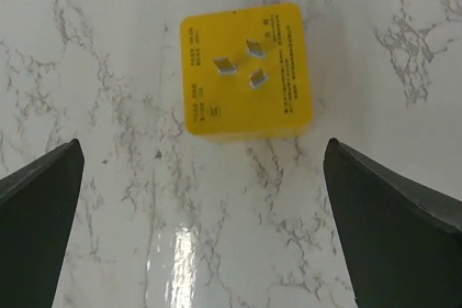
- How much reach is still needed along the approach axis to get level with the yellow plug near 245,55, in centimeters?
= 6.5
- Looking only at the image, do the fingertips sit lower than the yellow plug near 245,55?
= yes
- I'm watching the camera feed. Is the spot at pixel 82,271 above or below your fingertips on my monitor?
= below
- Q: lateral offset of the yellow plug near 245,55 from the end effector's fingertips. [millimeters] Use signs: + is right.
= 20
